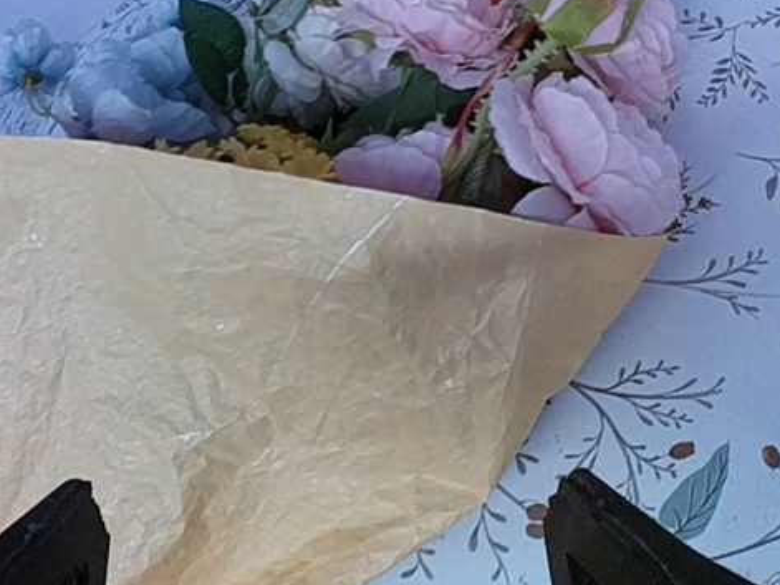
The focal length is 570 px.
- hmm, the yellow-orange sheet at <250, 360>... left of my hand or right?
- Left.
